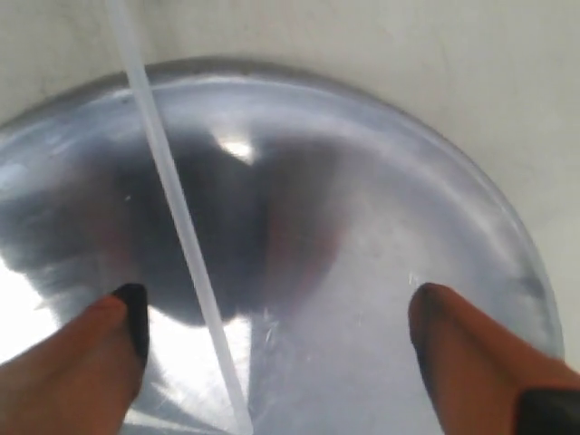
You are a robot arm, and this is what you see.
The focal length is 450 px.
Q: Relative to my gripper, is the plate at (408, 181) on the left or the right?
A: right
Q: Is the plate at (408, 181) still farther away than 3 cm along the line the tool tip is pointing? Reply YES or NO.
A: YES
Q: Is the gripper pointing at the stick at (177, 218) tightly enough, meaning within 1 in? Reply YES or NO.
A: NO
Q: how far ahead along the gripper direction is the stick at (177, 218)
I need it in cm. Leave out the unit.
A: 3.0
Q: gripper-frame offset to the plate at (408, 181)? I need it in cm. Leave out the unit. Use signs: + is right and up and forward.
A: 4.3, 2.3, 4.7
